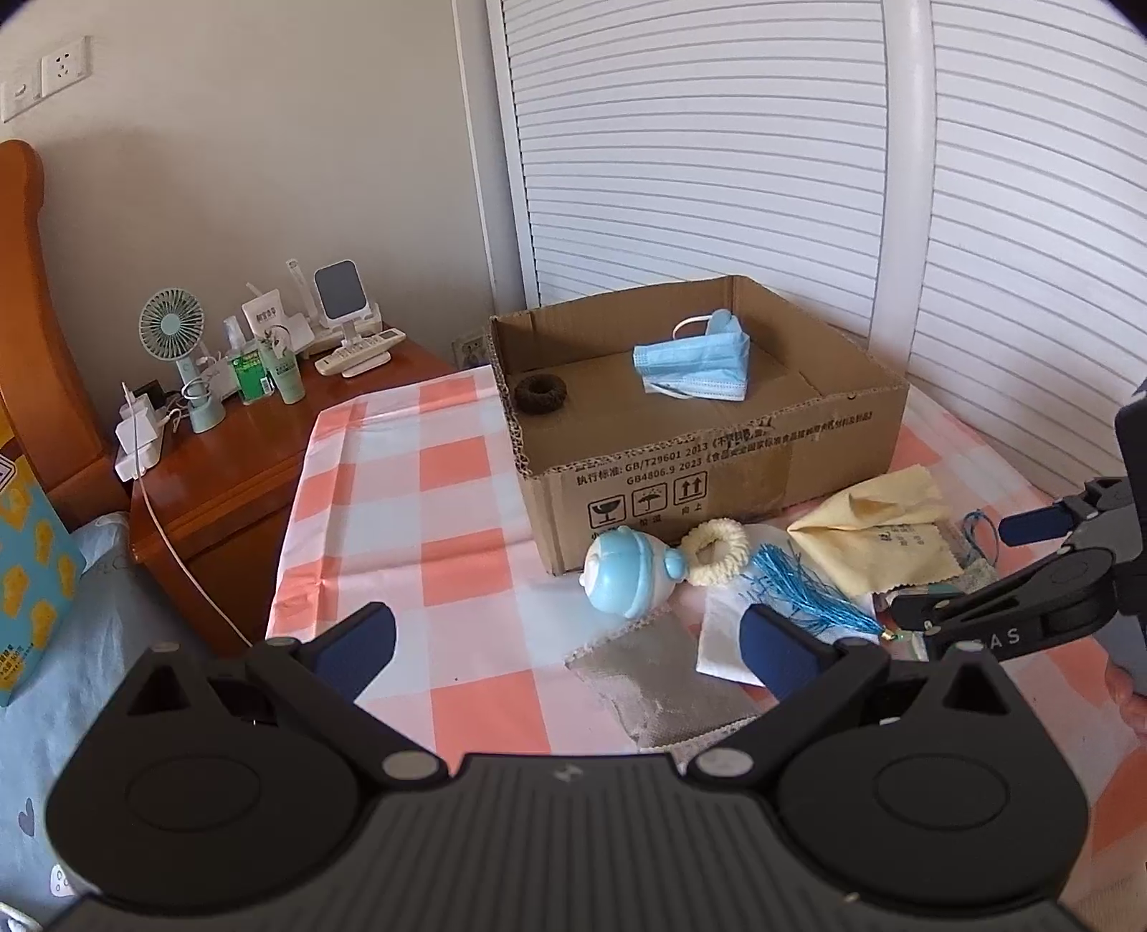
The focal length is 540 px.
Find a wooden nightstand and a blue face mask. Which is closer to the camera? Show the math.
Wooden nightstand: at (237, 467), depth ≈ 54.2 cm
Blue face mask: at (696, 366), depth ≈ 37.8 cm
Compare the depths: 37.8 < 54.2
Closer: blue face mask
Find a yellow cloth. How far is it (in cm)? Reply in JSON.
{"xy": [875, 531], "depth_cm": 27.7}
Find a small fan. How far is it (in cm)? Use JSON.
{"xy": [173, 338], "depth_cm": 56.2}
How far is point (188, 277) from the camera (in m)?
0.672
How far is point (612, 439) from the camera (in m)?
0.374
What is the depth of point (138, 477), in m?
0.535
